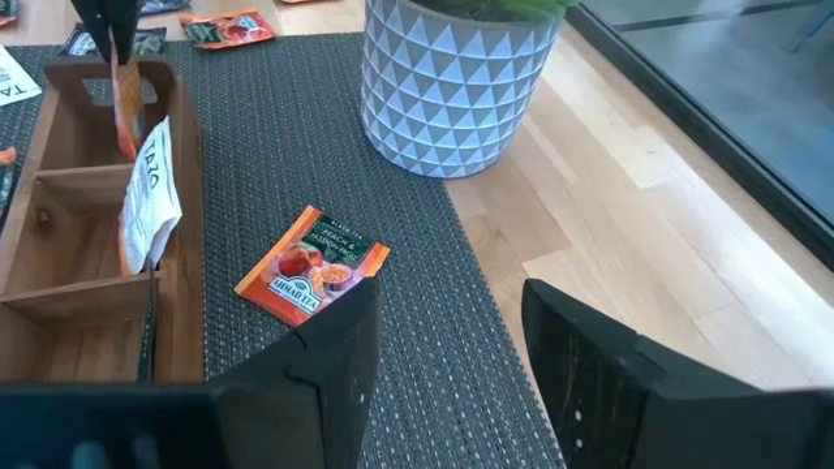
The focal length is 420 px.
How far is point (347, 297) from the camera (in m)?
0.092
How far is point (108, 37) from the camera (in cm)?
22.1
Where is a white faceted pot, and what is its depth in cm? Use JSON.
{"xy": [450, 67], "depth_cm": 25.9}
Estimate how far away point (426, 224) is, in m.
0.309
